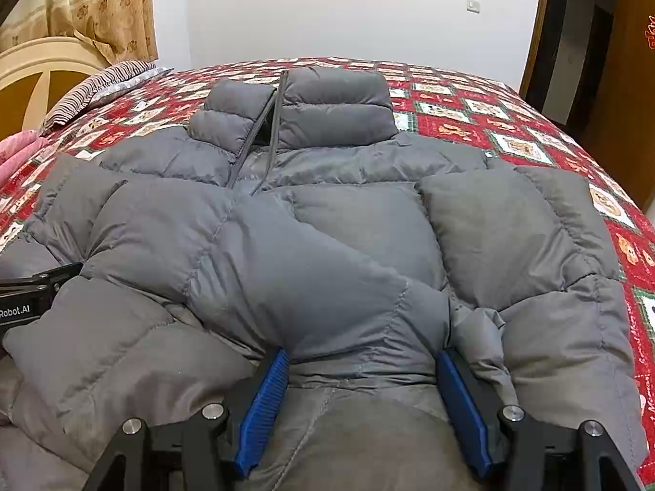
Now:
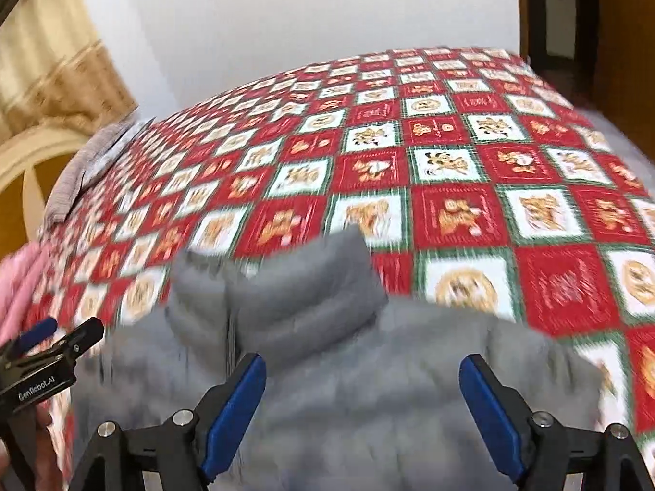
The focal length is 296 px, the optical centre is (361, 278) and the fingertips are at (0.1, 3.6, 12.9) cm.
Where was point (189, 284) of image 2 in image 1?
[232, 88]
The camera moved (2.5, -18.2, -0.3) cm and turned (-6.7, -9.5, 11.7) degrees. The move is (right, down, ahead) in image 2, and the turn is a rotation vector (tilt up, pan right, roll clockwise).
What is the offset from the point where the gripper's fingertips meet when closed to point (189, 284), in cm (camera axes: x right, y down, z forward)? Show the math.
Match in image 1: (232, 88)
Lens distortion: too large to triangulate
Depth by eye ≈ 21.9 cm
Right of the camera ≈ -14.4 cm
Down from the camera ≈ 0.5 cm
Offset = (right, down, depth) - fingertips = (-14.4, 0.5, 21.9) - (0.1, 3.6, 12.9) = (-14.5, -3.1, 9.0) cm
Between the fingers? no
